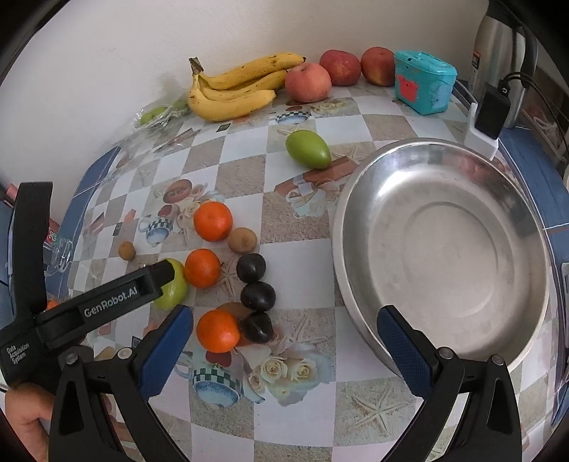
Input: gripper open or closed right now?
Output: It's open.
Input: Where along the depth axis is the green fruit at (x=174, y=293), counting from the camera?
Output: 7 inches
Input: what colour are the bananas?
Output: The bananas are yellow.
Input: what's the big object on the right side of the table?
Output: It's a large round metal bowl.
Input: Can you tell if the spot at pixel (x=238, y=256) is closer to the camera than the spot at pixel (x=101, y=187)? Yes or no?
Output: yes
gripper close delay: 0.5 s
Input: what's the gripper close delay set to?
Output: The gripper close delay is 0.5 s.
